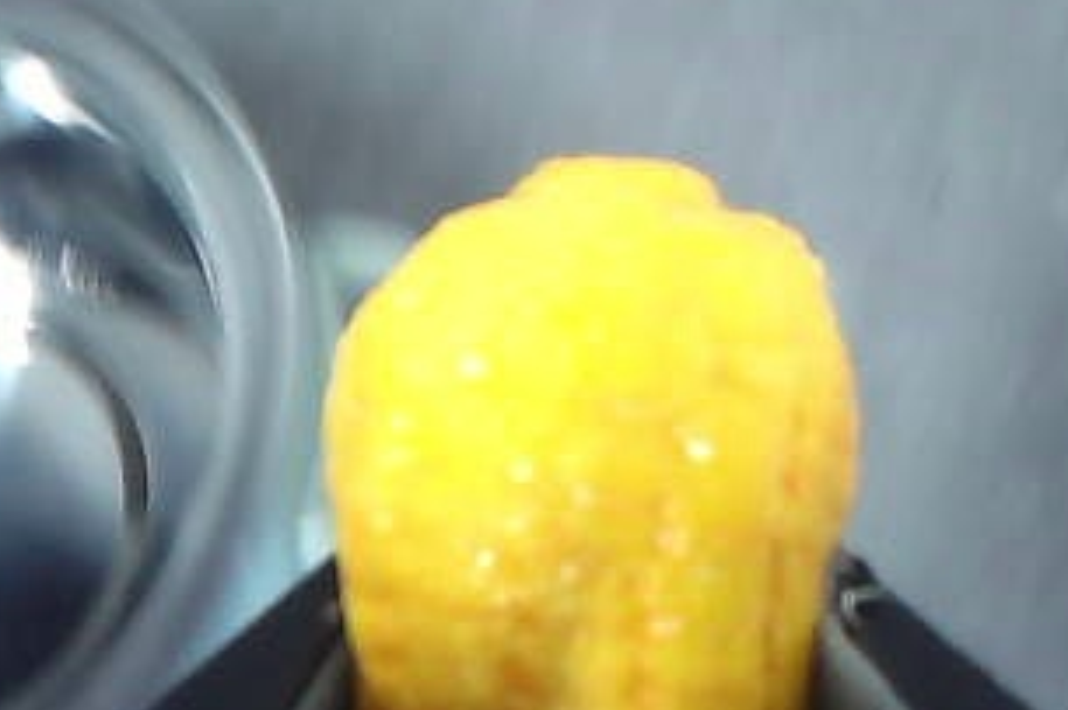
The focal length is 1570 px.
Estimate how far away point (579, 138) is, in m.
0.497
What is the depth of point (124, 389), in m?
0.414
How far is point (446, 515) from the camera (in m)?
0.101
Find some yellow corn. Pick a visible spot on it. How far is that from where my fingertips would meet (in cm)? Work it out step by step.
Where the fingertips would meet: pixel (587, 585), depth ≈ 13.4 cm
Yellow corn: pixel (593, 498), depth ≈ 10.0 cm
Ahead = object depth − fingertip depth = 10.0 − 13.4 = -3.4 cm
Right of the fingertips ≈ 0.0 cm
Down from the fingertips ≈ -1.2 cm
Straight-line distance = √(ahead² + right² + down²) = √((-3.4)² + 0.0² + (-1.2)²) = 3.6 cm
